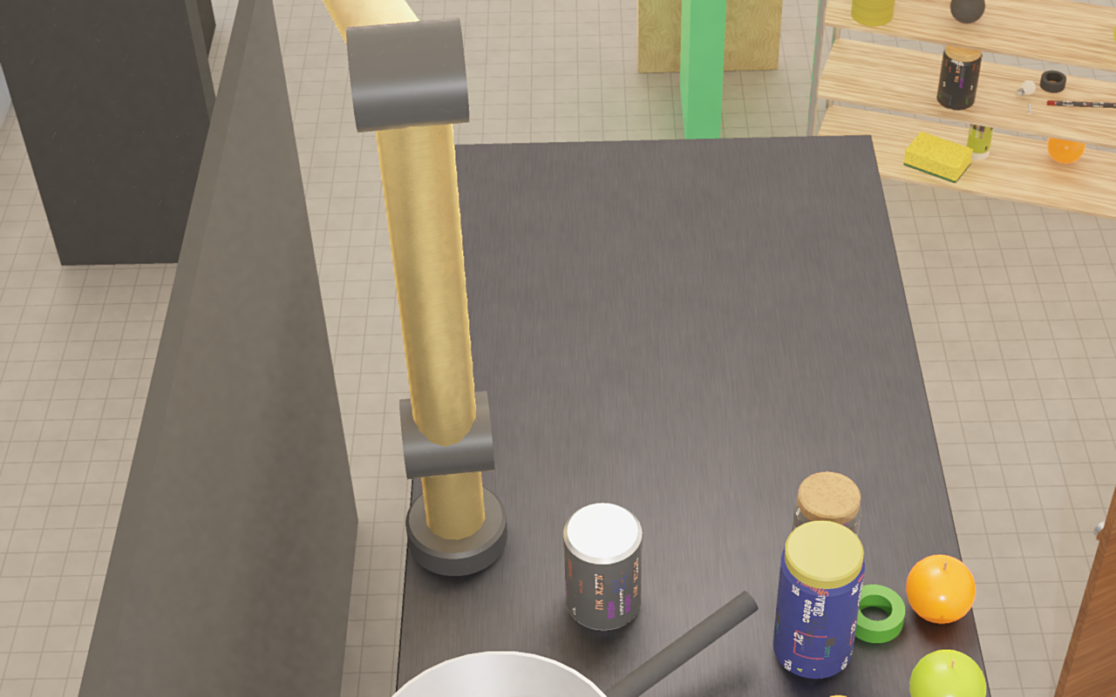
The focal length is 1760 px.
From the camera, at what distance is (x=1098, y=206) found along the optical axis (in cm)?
329.7

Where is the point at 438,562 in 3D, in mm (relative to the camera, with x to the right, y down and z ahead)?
(-118, 212, 1742)

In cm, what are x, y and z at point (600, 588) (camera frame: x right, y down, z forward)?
(4.0, 22.6, 165.5)

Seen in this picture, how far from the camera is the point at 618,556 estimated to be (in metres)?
1.63

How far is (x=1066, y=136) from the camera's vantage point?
3.19m

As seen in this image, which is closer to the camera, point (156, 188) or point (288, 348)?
point (288, 348)

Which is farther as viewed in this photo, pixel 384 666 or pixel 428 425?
pixel 384 666

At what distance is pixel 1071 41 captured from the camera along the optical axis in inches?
123.22

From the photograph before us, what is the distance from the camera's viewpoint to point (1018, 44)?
10.258ft

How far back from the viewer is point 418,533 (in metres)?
1.75

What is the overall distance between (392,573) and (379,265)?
72.8 centimetres

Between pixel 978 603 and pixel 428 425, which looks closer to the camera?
pixel 428 425

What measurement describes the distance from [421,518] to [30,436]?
4.618 feet

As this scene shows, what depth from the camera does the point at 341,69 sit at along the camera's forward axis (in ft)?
12.13

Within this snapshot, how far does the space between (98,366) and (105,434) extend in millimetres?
169

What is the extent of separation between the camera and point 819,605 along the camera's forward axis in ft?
5.16

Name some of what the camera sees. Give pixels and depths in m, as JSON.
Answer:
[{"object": "can", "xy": [602, 565], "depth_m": 1.631}]

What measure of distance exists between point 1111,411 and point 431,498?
160.4 cm
